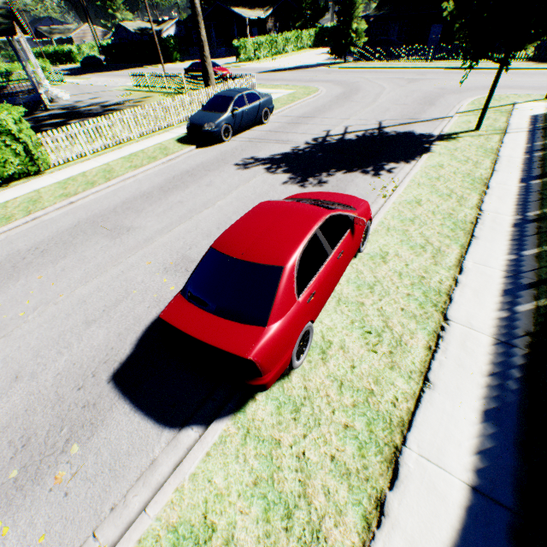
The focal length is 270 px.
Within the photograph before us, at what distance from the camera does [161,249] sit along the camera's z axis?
6.76 metres

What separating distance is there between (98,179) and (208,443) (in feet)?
34.1

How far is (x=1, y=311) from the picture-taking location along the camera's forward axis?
556 centimetres

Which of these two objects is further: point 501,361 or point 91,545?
point 501,361

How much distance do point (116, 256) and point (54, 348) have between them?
2.53 metres

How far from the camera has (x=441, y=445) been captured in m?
3.26

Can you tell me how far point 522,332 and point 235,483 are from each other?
473cm

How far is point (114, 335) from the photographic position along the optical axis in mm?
4918

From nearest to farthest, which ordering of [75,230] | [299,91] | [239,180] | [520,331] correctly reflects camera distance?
[520,331] < [75,230] < [239,180] < [299,91]

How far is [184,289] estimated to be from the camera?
394cm

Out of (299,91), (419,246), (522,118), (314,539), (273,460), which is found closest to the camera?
(314,539)

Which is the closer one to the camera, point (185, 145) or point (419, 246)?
point (419, 246)

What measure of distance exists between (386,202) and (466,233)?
208 cm

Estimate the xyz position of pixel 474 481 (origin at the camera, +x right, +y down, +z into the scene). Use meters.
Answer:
(2.20, 2.28, 2.99)

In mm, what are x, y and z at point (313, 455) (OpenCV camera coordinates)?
(476, 2174, 3273)

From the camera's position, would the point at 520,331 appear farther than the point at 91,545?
Yes

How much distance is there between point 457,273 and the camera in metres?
5.30

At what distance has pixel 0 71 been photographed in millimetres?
31625

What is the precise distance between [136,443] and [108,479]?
43cm

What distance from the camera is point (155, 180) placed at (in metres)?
9.91

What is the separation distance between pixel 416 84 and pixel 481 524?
2380cm

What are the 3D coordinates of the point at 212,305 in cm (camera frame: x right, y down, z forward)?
(-80, 42, 358)

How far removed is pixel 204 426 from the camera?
3.71 meters
